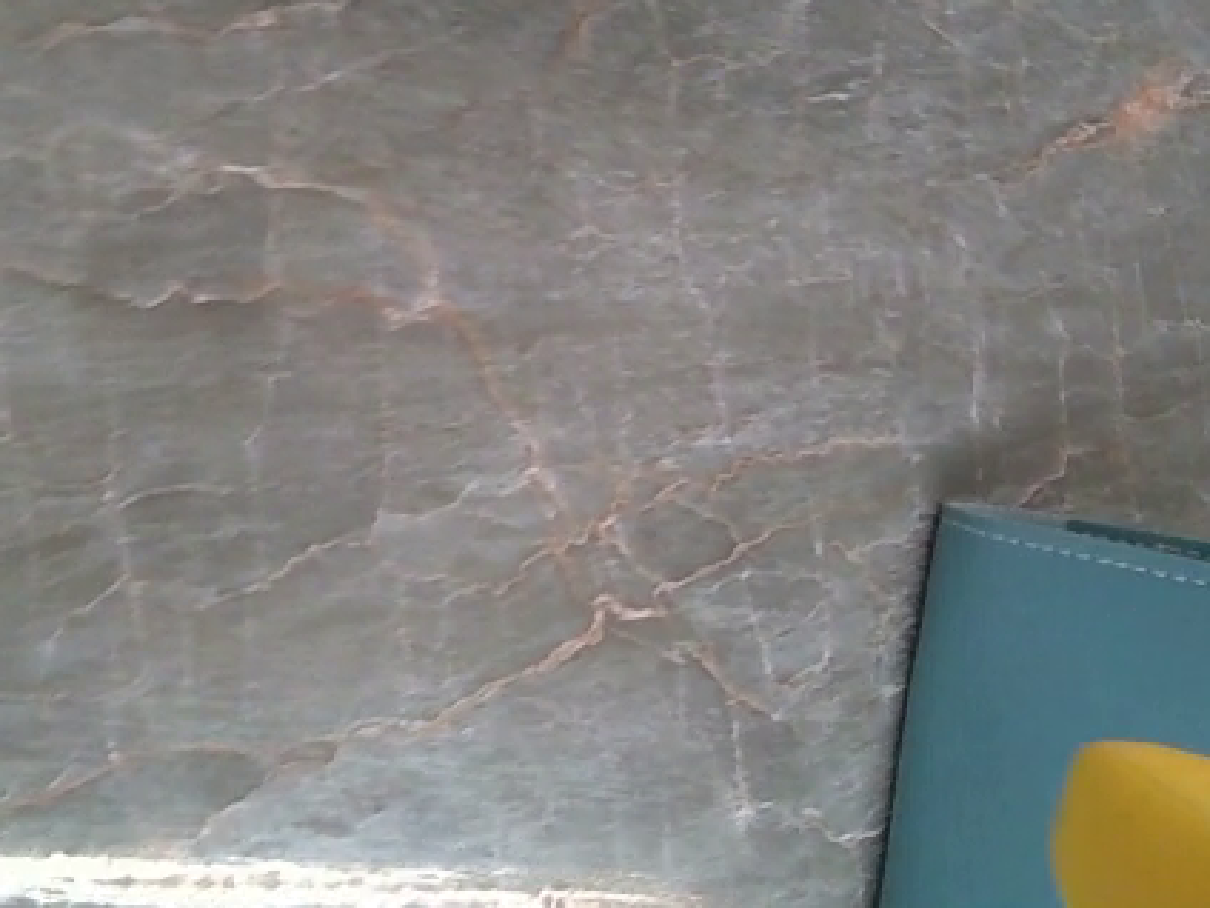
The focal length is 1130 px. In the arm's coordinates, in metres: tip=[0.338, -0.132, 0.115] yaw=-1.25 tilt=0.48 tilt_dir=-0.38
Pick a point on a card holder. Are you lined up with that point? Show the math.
Card holder: pixel (1071, 632)
Spot straight below the gripper: (313, 532)
Offset right in the image ~ 0.129 m
Offset up in the image ~ -0.023 m
Image right, in the arm's axes = (cos(yaw), sin(yaw)) = (cos(-1.25), sin(-1.25)) = (0.315, -0.949)
Image up, in the arm's axes = (-sin(yaw), cos(yaw)) = (0.949, 0.315)
Move = offset right * image right + offset up * image up = 0.129 * (0.315, -0.949) + (-0.023) * (0.949, 0.315) = (0.019, -0.130) m
New position = tip + move = (0.338, -0.132) + (0.019, -0.130) = (0.357, -0.262) m
Distance to move = sqrt(0.019**2 + (-0.130)**2) = 0.131 m
Lined up (within 0.02 m)? 0.131 >= 0.02, so no
